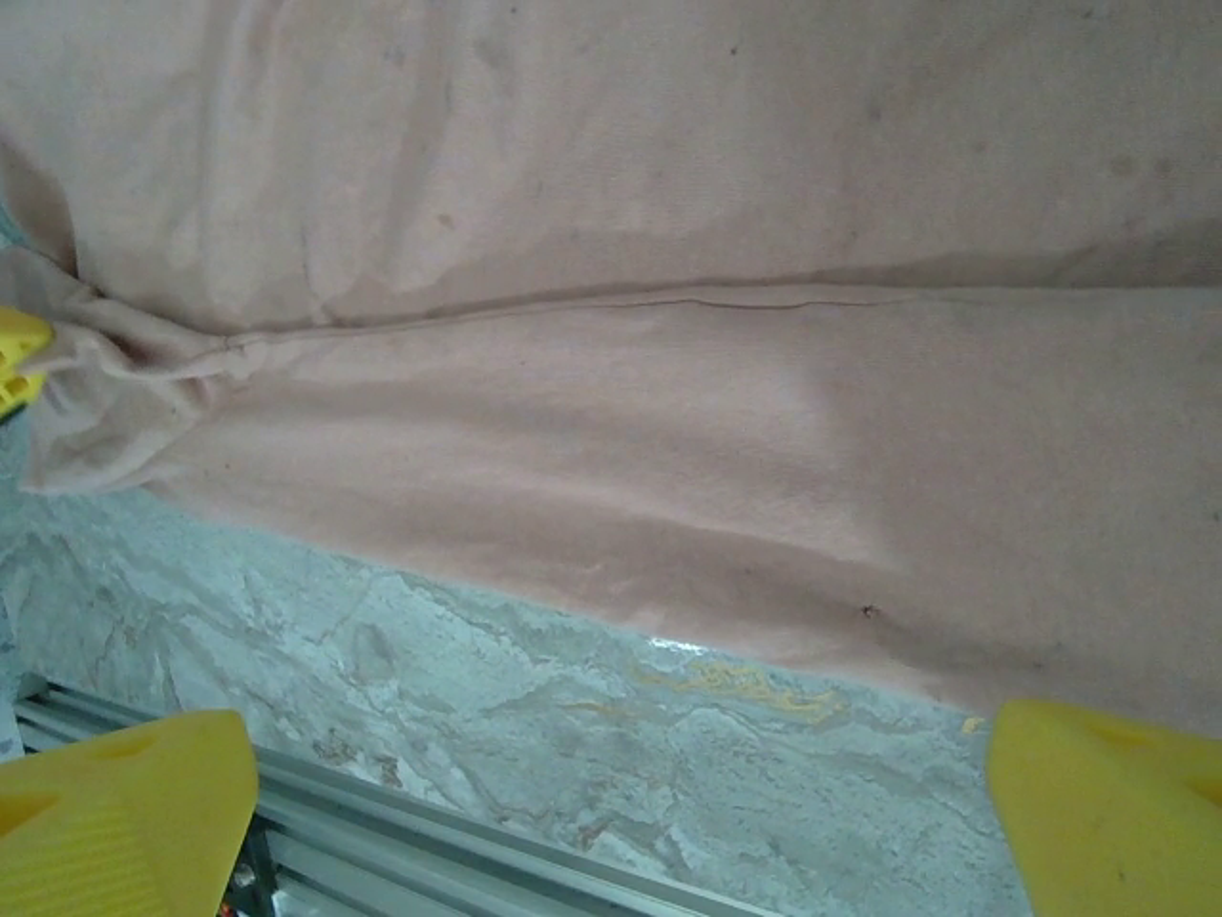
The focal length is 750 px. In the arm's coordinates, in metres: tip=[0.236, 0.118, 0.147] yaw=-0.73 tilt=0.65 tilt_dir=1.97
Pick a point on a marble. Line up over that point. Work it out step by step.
Marble: at (795, 793)
Spot straight below the gripper: (898, 513)
Gap right in the picture ~ -0.028 m
Gap up in the picture ~ -0.098 m
Picture right, in the arm's axes = (cos(yaw), sin(yaw)) = (cos(-0.73), sin(-0.73)) = (0.745, -0.667)
Picture up, in the arm's axes = (-sin(yaw), cos(yaw)) = (0.667, 0.745)
Move = gap right * picture right + gap up * picture up = -0.028 * (0.745, -0.667) + (-0.098) * (0.667, 0.745) = (-0.086, -0.054) m
New position = tip + move = (0.236, 0.118) + (-0.086, -0.054) = (0.150, 0.064) m
Length of the move = sqrt((-0.086)**2 + (-0.054)**2) = 0.102 m
Lined up before moving (within 0.02 m)? 0.102 >= 0.02, so no
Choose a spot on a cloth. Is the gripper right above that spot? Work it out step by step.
Cloth: at (604, 310)
Spot straight below the gripper: (898, 513)
Gap right in the picture ~ -0.094 m
Gap up in the picture ~ 0.055 m
Picture right, in the arm's axes = (cos(yaw), sin(yaw)) = (cos(-0.73), sin(-0.73)) = (0.745, -0.667)
Picture up, in the arm's axes = (-sin(yaw), cos(yaw)) = (0.667, 0.745)
Move = gap right * picture right + gap up * picture up = -0.094 * (0.745, -0.667) + 0.055 * (0.667, 0.745) = (-0.033, 0.104) m
New position = tip + move = (0.236, 0.118) + (-0.033, 0.104) = (0.203, 0.222) m
Length of the move = sqrt((-0.033)**2 + 0.104**2) = 0.109 m
Lined up (within 0.02 m)? 0.109 >= 0.02, so no
